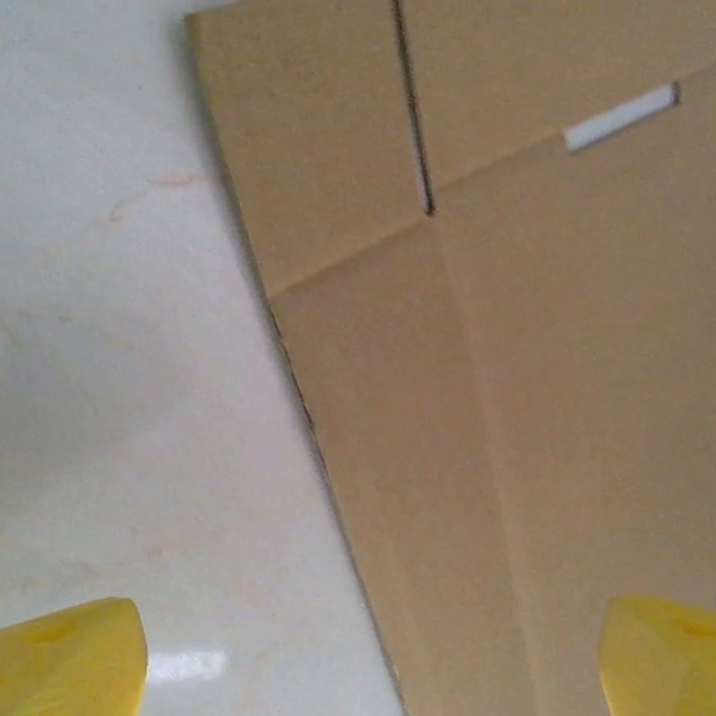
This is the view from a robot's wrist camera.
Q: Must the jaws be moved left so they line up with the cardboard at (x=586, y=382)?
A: No
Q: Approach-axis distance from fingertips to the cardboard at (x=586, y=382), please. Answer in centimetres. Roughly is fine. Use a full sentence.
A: Projected onto the approach axis, the distance from the fingertips to the cardboard at (x=586, y=382) comes to 12 cm.
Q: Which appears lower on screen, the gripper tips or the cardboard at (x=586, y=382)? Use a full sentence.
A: The gripper tips are lower in the photo.
